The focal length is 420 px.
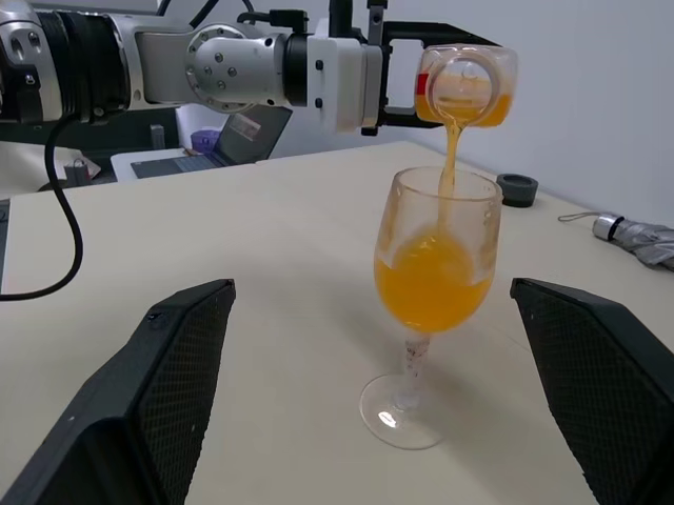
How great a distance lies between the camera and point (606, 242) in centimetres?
56.1

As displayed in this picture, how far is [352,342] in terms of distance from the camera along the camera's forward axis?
0.365 meters

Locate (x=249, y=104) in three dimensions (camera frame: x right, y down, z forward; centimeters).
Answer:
(-5.9, -11.0, 30.5)

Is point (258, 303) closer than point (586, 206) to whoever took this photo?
Yes

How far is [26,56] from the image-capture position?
0.240 m

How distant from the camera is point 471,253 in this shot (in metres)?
0.230

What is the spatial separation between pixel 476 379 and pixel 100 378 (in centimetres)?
31.8

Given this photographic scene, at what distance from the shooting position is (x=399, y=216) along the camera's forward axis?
0.763ft

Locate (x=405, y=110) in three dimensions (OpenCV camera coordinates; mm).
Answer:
(51, -95, 275)

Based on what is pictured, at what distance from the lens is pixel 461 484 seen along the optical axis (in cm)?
25.5

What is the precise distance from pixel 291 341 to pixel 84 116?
0.231m

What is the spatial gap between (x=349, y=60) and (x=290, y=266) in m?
0.276

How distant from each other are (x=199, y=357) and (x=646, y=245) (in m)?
0.604

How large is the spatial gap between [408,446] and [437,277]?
12.5 cm

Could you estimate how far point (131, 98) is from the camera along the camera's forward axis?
0.942 feet

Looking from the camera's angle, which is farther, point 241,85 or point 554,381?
point 241,85

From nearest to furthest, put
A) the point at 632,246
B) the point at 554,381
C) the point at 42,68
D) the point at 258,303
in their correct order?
1. the point at 554,381
2. the point at 42,68
3. the point at 258,303
4. the point at 632,246

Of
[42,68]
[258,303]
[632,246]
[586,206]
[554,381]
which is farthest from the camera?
[586,206]

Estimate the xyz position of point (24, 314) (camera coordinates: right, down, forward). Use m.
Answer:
(-0.279, 0.055, 0.378)

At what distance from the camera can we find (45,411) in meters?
0.290

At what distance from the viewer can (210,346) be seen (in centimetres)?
8.5

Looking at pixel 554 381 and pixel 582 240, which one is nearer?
pixel 554 381

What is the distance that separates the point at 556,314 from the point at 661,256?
0.537 m
